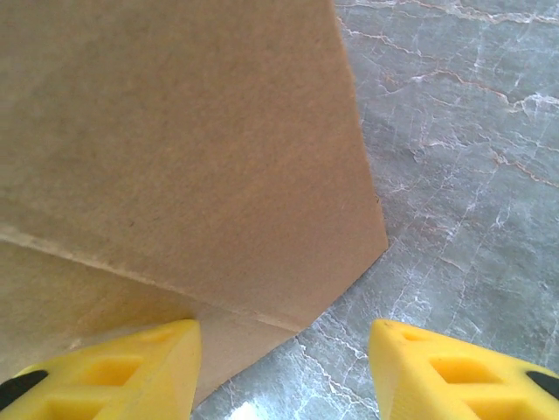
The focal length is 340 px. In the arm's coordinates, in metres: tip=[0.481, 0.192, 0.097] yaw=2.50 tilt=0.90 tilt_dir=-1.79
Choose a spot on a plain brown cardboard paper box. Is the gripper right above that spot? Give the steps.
Plain brown cardboard paper box: pixel (187, 178)
Where the gripper would land: (359, 333)
Error right in the picture ≈ 0.005 m, after correcting for the viewing angle (in raw pixels, the point is left of the landing spot)
Error up in the picture ≈ 0.027 m
Picture right, in the arm's axes = (cos(yaw), sin(yaw)) = (cos(2.50), sin(2.50)) = (-0.801, 0.598)
Picture up, in the arm's axes = (-sin(yaw), cos(yaw)) = (-0.598, -0.801)
Move = error right · picture right + error up · picture up = 0.005 · (-0.801, 0.598) + 0.027 · (-0.598, -0.801) = (-0.020, -0.019) m
Goal = tip + move = (0.481, 0.192) + (-0.020, -0.019) = (0.461, 0.173) m
Distance to move = √((-0.020)² + (-0.019)²) = 0.028 m
Lined up (within 0.02 m)? 0.028 ≥ 0.02, so no
